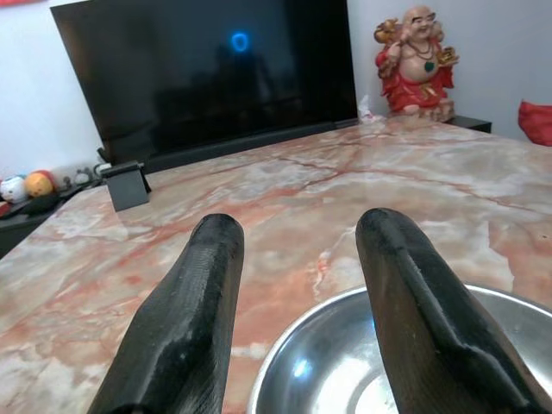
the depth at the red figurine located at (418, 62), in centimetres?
Maybe 134.8 cm.

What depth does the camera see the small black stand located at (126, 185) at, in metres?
Depth: 0.654 m.

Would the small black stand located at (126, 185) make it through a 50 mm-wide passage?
Nope.

